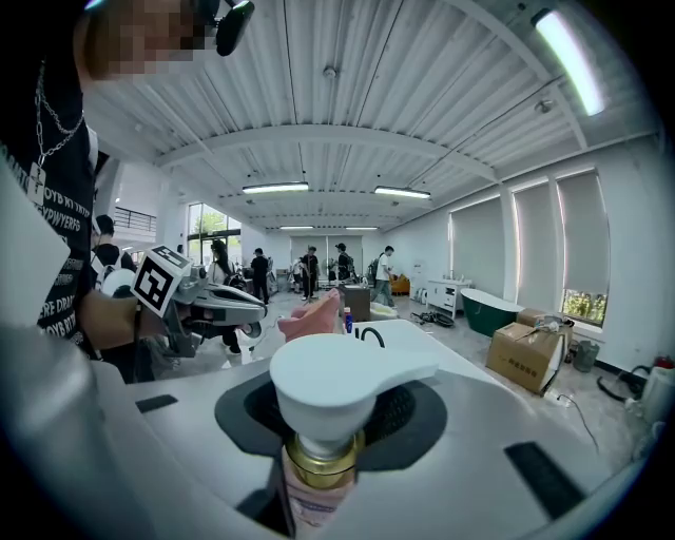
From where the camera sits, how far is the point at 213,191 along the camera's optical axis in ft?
8.88

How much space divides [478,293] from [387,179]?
2.88m

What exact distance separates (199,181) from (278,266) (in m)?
3.98

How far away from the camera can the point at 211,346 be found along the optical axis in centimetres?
190.6

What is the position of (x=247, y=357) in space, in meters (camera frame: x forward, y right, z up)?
(1.804, -1.159, -1.112)

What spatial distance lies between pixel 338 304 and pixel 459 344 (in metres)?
1.97

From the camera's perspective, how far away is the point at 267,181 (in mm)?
2746

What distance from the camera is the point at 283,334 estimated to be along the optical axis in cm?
252.7

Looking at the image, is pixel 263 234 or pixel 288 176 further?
pixel 263 234

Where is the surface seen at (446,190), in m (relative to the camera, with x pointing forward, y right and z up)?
(3.007, 2.591, 1.922)

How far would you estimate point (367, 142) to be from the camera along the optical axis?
5.215 ft

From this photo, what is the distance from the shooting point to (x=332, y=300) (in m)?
1.76

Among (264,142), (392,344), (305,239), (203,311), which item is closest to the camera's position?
(203,311)

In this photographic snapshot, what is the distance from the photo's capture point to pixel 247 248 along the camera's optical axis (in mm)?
5679

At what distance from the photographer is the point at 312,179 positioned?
2.83 metres

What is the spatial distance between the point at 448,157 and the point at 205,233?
8.63 metres

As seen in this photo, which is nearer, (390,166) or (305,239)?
(390,166)
